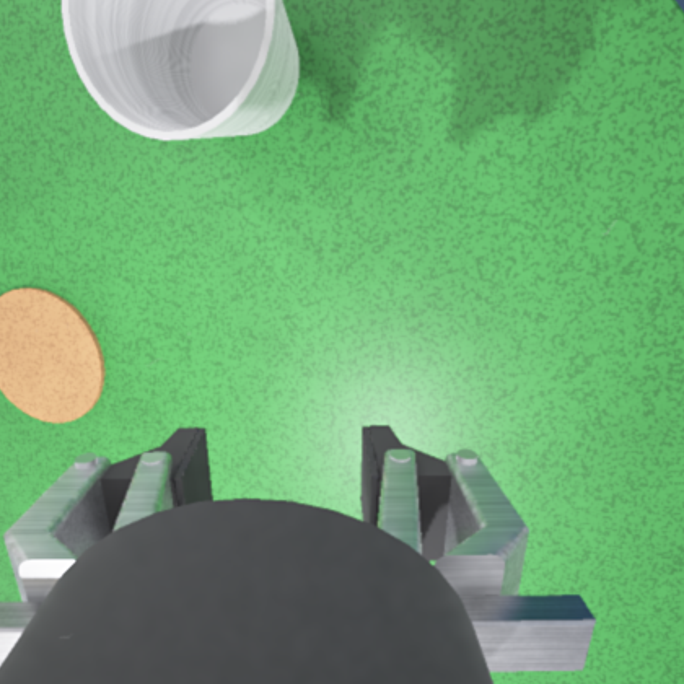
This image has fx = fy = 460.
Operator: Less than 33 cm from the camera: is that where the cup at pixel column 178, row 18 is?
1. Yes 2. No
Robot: 1
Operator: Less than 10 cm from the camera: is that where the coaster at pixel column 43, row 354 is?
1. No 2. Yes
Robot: 1
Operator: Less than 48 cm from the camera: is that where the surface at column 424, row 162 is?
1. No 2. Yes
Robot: 2
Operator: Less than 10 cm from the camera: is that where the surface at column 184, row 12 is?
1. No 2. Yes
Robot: 1
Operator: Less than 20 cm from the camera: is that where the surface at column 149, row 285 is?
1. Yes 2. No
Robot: 2
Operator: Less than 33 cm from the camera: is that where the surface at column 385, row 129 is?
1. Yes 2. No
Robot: 1
